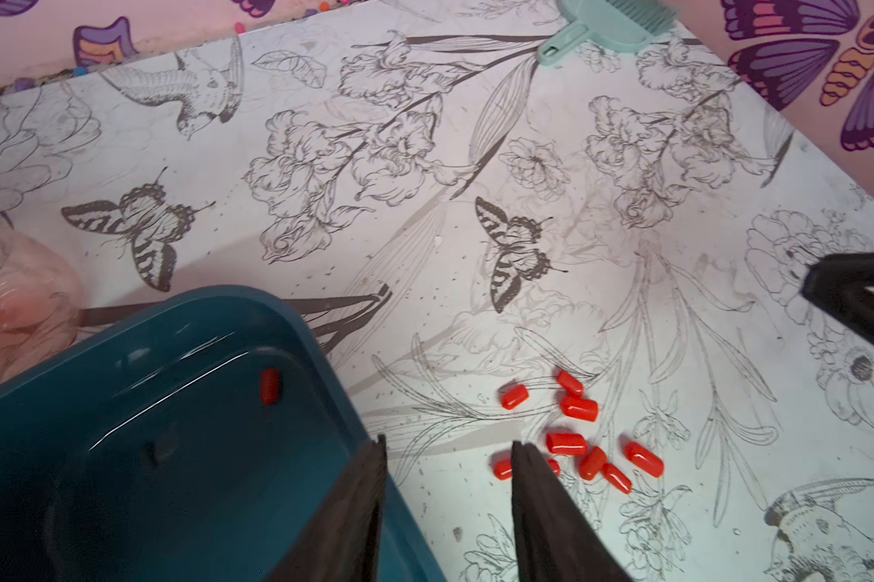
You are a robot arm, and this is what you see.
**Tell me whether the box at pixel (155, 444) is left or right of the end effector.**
Left

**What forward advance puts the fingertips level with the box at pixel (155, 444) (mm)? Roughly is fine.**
70mm

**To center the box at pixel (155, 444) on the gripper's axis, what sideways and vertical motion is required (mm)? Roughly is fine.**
Left by 164mm and down by 85mm

